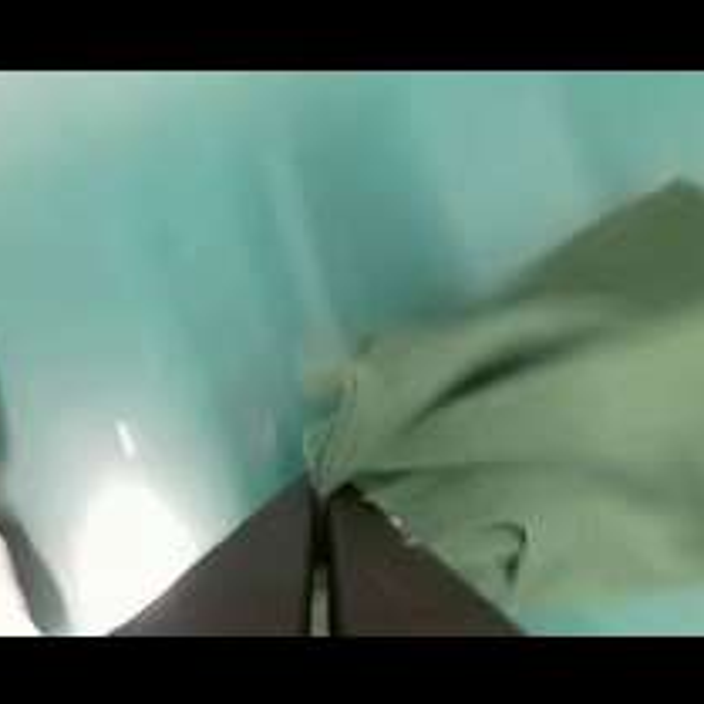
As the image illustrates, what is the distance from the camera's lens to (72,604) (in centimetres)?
42.2

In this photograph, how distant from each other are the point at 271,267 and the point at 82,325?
108mm

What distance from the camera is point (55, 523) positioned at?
16.82 inches

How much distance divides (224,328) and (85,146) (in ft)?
0.418

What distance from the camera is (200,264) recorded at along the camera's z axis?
45.0 cm

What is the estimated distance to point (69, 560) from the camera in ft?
1.395

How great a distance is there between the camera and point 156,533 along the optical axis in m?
0.427

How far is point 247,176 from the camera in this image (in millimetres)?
457

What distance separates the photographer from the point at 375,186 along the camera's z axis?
0.464 meters

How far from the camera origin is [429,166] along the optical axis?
468 millimetres

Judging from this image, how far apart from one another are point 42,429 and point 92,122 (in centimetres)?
17.2

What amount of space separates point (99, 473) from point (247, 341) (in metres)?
0.107

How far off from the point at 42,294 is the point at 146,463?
0.109 metres

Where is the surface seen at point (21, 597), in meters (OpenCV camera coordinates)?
(-0.170, 0.127, 0.410)

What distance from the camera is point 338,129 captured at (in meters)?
0.463

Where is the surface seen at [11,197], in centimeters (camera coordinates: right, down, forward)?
(-18.8, -8.6, 44.3)

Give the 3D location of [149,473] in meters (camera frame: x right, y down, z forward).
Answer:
(-0.108, 0.065, 0.431)

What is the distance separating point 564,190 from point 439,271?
0.291 ft
